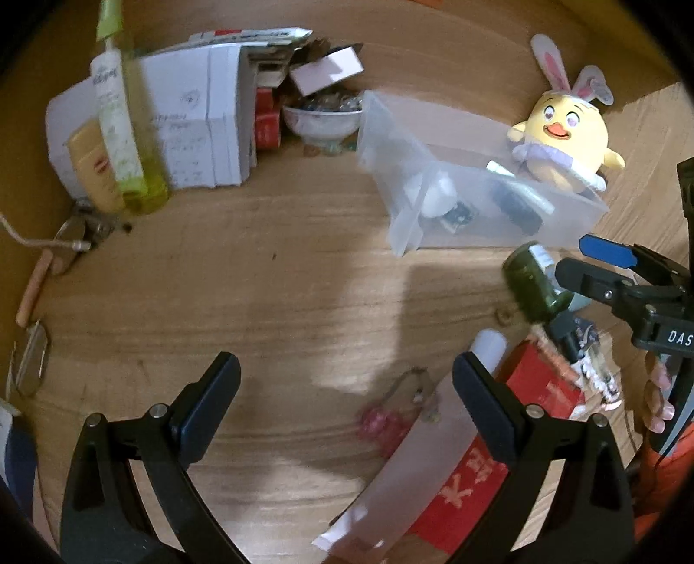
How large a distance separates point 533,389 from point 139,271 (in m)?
0.273

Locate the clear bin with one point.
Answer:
(477, 186)

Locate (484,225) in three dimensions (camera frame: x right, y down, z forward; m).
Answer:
(0.107, -0.042, 0.183)

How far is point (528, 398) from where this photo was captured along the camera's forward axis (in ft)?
0.362

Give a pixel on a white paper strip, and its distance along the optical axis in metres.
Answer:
[408,469], 0.097 metres

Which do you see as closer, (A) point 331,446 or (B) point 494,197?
(A) point 331,446

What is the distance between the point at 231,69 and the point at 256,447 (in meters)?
0.238

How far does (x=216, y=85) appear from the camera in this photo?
0.465 feet

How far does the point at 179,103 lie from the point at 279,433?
242 mm

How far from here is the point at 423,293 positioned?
0.173m

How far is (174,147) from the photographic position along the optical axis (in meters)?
0.179

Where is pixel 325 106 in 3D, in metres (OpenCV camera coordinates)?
(-0.022, -0.177, 0.230)

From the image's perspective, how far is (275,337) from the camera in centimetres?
14.3

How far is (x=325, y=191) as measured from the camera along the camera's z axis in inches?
9.09

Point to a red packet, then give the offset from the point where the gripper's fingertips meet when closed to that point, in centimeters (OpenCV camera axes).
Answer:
[473,486], offset (6.4, 6.9, -3.8)

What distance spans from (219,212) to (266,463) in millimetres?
188

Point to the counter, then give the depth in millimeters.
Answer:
[260,282], 165 millimeters

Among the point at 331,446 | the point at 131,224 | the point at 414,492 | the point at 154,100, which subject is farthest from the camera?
the point at 131,224

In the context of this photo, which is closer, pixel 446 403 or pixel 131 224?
pixel 446 403

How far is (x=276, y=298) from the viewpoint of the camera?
0.159 meters

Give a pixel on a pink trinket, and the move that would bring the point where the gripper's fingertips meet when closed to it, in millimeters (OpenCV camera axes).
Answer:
(382, 423), offset (18, 37, -12)

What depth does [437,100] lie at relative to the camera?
1.046ft

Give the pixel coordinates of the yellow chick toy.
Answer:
[564, 139]
